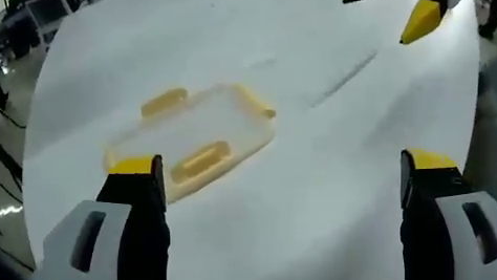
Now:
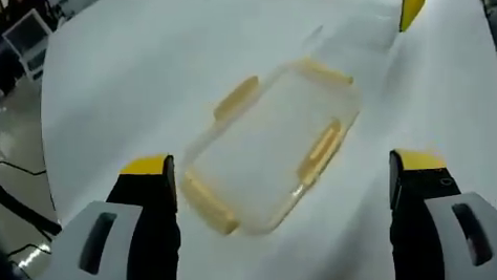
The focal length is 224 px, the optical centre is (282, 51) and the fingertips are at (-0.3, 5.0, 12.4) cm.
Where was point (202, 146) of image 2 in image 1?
[128, 134]
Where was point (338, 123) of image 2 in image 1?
[225, 147]
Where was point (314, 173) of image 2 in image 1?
[190, 182]
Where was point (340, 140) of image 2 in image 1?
[229, 163]
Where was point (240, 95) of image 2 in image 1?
[164, 101]
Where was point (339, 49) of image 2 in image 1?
[283, 82]
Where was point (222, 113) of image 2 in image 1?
[149, 113]
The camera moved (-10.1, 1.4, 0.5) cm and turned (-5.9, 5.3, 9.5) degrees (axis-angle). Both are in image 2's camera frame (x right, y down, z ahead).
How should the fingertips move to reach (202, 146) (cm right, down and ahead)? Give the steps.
In image 1: (128, 134)
Lens distortion: too large to triangulate
Depth ≈ 19.6 cm
Right of the camera ≈ -7.9 cm
Down from the camera ≈ 9.3 cm
Offset = (right, down, depth) - fingertips = (-7.9, 9.3, 19.6) - (-0.3, 5.0, 12.4) = (-7.6, 4.3, 7.2) cm
Would the fingertips close on that exact spot? no
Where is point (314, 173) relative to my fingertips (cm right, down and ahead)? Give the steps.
In image 1: (190, 182)
Lens distortion: too large to triangulate
Depth ≈ 15.5 cm
Right of the camera ≈ 2.4 cm
Down from the camera ≈ 9.5 cm
Offset = (right, down, depth) - fingertips = (2.4, 9.5, 15.5) - (-0.3, 5.0, 12.4) = (2.7, 4.5, 3.1) cm
Would the fingertips close on that exact spot? no
